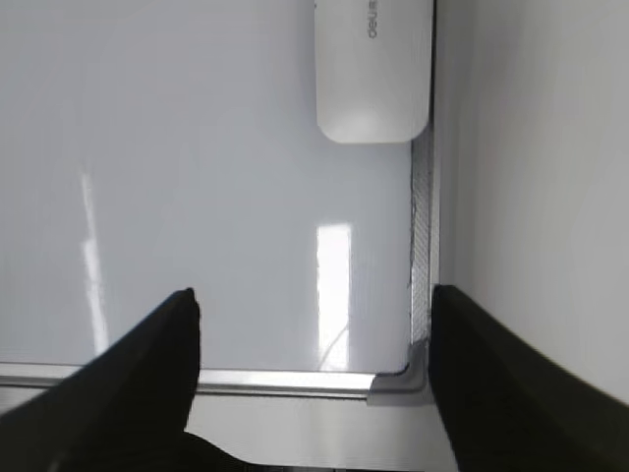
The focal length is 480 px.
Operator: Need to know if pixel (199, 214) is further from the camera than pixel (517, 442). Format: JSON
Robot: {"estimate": true}
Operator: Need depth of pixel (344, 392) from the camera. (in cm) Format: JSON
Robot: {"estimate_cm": 32.7}
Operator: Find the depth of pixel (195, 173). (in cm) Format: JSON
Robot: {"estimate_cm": 31.1}
